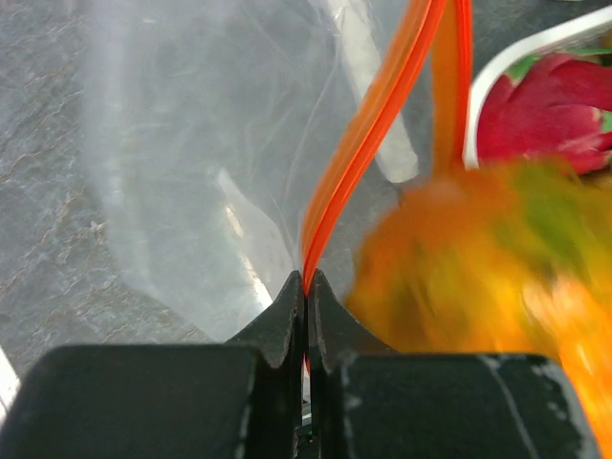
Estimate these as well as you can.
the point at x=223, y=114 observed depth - 33 centimetres
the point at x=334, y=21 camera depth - 31 centimetres
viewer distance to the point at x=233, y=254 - 35 centimetres
